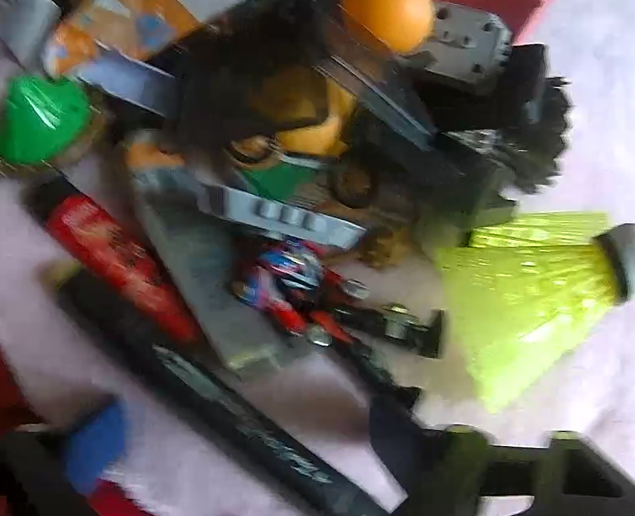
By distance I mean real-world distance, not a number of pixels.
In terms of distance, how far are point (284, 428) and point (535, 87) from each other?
0.164 meters

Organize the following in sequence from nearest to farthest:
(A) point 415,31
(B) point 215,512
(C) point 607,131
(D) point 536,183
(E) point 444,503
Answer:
(E) point 444,503 → (B) point 215,512 → (A) point 415,31 → (D) point 536,183 → (C) point 607,131

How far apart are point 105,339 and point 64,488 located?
8.5 centimetres

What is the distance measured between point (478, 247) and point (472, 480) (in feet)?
0.335

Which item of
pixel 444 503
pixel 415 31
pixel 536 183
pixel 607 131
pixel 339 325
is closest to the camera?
pixel 444 503

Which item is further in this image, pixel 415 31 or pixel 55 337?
pixel 415 31

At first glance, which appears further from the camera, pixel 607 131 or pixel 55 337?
pixel 607 131

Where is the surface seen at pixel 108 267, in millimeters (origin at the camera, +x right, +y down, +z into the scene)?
(-68, 3, 152)

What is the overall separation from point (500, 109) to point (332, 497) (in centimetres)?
16.3

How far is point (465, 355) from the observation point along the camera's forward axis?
0.606ft

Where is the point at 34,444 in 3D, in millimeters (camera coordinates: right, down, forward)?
(-51, 34, 75)

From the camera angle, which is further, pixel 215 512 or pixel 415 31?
pixel 415 31

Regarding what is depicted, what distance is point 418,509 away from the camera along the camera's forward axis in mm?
66

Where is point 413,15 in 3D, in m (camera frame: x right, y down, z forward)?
(0.042, -0.100, 0.185)

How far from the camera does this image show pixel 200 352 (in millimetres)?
153

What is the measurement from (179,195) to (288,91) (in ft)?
0.179

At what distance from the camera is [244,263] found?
6.59 inches

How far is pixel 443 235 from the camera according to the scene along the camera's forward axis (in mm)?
181

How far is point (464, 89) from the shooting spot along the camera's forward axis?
21.1 centimetres

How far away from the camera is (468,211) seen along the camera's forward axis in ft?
0.504

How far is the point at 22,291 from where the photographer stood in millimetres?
144

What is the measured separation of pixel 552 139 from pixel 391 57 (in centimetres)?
8.7

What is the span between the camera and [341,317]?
0.570 feet
